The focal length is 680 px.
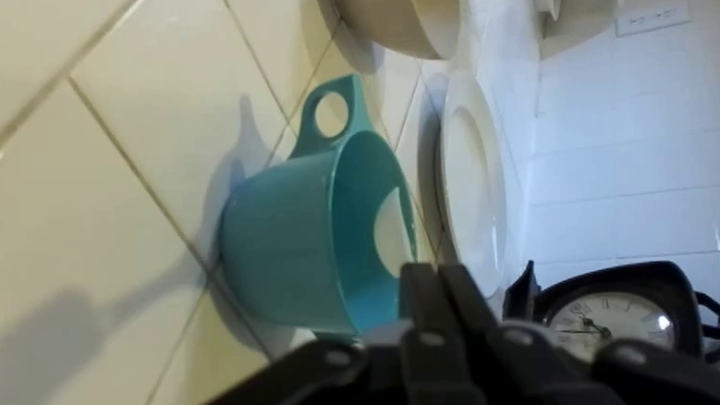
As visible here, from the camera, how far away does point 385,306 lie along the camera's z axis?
329 millimetres

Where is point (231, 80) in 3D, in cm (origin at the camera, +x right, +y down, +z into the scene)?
(-6.0, -5.7, 31.6)

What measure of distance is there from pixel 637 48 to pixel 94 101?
1148mm

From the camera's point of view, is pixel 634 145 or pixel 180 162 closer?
pixel 180 162

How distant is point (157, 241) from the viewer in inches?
10.03

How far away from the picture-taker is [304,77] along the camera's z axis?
0.39 meters

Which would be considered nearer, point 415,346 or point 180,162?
point 415,346

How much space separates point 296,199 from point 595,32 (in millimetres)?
1154

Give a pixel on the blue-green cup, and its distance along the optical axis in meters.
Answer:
(281, 237), 0.269 meters

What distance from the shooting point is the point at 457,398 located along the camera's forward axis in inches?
3.96

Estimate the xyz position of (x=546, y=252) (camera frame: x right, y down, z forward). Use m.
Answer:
(0.253, 0.070, 0.940)

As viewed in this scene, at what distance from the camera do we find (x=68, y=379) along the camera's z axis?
20.8 centimetres

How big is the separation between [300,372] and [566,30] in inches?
51.86

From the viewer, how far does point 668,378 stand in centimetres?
11.5

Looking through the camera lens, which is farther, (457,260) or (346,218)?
(457,260)

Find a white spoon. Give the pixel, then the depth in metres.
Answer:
(393,237), 0.342 metres

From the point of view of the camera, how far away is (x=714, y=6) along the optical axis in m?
1.21

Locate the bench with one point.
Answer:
(166, 39)

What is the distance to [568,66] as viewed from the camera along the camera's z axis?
4.069 ft

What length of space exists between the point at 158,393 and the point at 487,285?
0.46 metres
